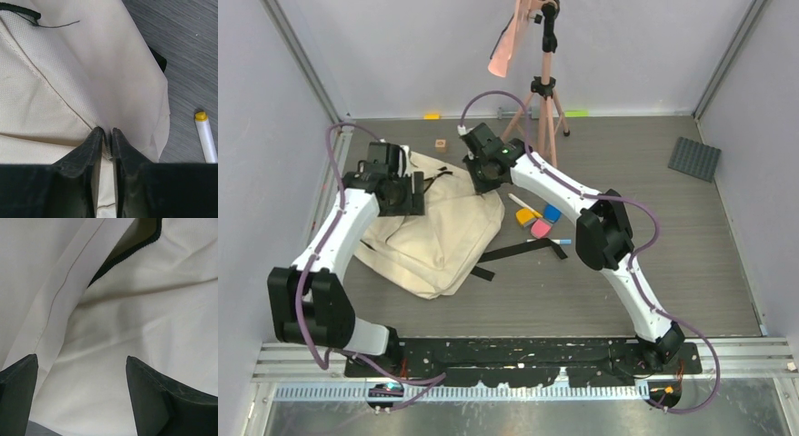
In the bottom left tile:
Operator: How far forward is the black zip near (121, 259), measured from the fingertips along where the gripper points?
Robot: To be level with the black zip near (121, 259), the gripper must still advance 5.4 cm.
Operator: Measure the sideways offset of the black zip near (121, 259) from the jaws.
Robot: The arm's lateral step to align the jaws with the black zip near (121, 259) is 3.0 cm to the right.
